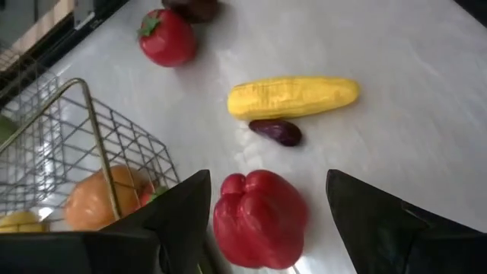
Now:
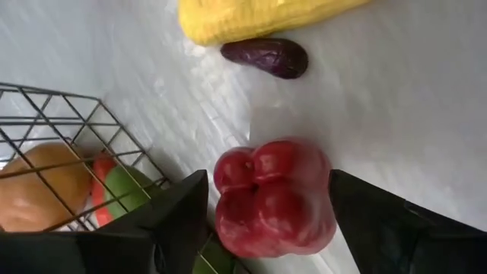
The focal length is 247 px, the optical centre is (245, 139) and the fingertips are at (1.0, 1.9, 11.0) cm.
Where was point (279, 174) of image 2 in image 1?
[259, 186]
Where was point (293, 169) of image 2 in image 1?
[270, 187]
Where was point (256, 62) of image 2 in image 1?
[267, 132]
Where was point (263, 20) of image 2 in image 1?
[274, 107]
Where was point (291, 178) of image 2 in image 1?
[267, 192]
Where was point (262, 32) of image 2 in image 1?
[273, 115]
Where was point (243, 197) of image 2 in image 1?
[234, 199]
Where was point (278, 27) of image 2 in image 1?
[283, 113]
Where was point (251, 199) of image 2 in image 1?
[239, 201]
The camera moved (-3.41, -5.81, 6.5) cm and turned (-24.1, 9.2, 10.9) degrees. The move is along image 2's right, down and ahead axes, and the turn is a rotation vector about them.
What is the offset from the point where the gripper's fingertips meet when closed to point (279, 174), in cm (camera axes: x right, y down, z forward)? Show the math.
Same point in image 1: (259, 186)
Lens distortion: small
Without the rotation = (259, 186) rotated by (24.1, -9.2, -10.9) degrees = (217, 81)
Parallax in y = 81 − 174 = -93 px
Pixels from centre = 81 − 139 = -58 px
Depth = (focal length × move down − pixels from centre × move ahead) ÷ parallax = (247 × (-5.81) − (-58) × 6.5) ÷ (-93) = (-1435.07 − (-377)) ÷ (-93) = -1058.07 ÷ (-93) = 11.4 cm
Right of the camera = (x − centre x) × depth ÷ focal length = (279 − 245) × 11.4 ÷ 247 = 1.6 cm
Down from the camera = (y − centre y) × depth ÷ focal length = (174 − 139) × 11.4 ÷ 247 = 1.6 cm
From the fingertips = (right, down, depth) − fingertips = (1.6, 1.6, 11.4) − (1.0, 1.9, 11.0) = (0.6, -0.3, 0.4) cm
Between the fingers? maybe
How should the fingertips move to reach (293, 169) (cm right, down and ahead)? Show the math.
Same point in image 1: (270, 187)
Lens distortion: small
Without the rotation = (270, 187) rotated by (24.1, -9.2, -10.9) degrees = (229, 80)
Parallax in y = 80 − 169 = -89 px
Pixels from centre = 80 − 139 = -59 px
Depth = (focal length × move down − pixels from centre × move ahead) ÷ parallax = (247 × (-5.81) − (-59) × 6.5) ÷ (-89) = (-1435.07 − (-383.5)) ÷ (-89) = -1051.57 ÷ (-89) = 11.8 cm
Right of the camera = (x − centre x) × depth ÷ focal length = (293 − 245) × 11.8 ÷ 247 = 2.3 cm
Down from the camera = (y − centre y) × depth ÷ focal length = (169 − 139) × 11.8 ÷ 247 = 1.4 cm
From the fingertips = (right, down, depth) − fingertips = (2.3, 1.4, 11.8) − (1.0, 1.9, 11.0) = (1.3, -0.5, 0.8) cm
Between the fingers? maybe
